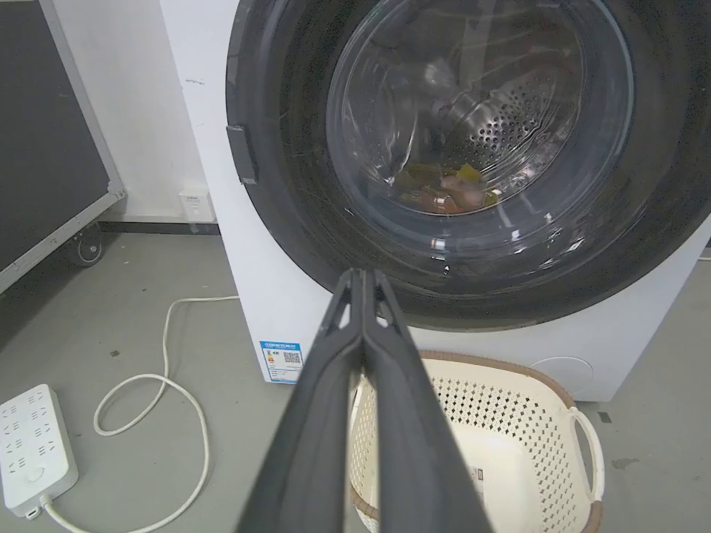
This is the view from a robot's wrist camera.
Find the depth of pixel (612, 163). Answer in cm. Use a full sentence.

The distance between the lens and pixel (612, 163) is 35.8 cm.

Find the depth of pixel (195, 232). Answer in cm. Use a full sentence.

The distance between the lens and pixel (195, 232) is 119.0 cm.

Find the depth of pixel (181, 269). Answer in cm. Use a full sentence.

The distance between the lens and pixel (181, 269) is 104.3 cm.

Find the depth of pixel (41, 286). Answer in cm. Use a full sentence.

The distance between the lens and pixel (41, 286) is 102.8 cm.

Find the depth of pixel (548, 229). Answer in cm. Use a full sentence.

The distance between the lens and pixel (548, 229) is 41.8 cm.

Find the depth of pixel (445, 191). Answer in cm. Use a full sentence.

The distance between the lens and pixel (445, 191) is 44.9 cm.

